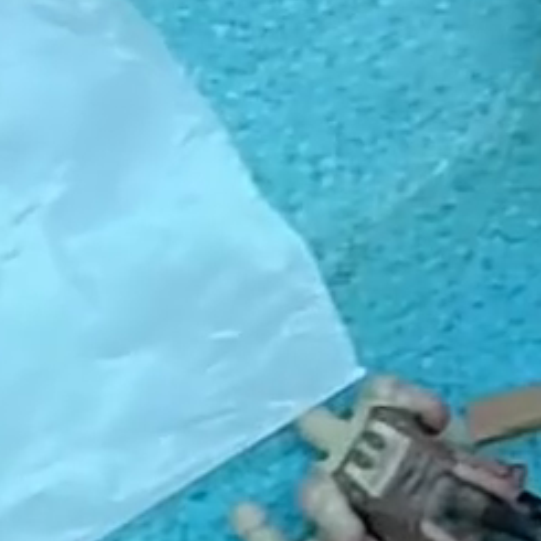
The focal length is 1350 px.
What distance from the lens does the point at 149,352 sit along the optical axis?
0.280m

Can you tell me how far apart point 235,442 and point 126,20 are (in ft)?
0.295

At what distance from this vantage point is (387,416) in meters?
0.272

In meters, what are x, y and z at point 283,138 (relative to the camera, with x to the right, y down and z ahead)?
(0.003, -0.028, 0.286)

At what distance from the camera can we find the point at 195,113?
0.926 ft

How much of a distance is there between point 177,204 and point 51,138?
0.030m

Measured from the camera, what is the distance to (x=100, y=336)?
0.280 metres

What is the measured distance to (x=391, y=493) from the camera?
0.876ft

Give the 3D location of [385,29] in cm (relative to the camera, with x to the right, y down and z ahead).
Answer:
(2.5, -5.2, 28.9)

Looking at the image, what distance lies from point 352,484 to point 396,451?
0.42 inches

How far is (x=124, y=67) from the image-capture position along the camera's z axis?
11.05 inches

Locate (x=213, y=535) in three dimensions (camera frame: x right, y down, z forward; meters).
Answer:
(-0.012, 0.053, 0.280)

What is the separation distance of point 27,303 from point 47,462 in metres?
0.032

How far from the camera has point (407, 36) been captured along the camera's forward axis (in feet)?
0.952

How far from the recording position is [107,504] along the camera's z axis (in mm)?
278

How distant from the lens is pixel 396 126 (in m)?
0.290

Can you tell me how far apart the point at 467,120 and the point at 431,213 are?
0.070ft

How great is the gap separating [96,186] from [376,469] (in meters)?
0.080
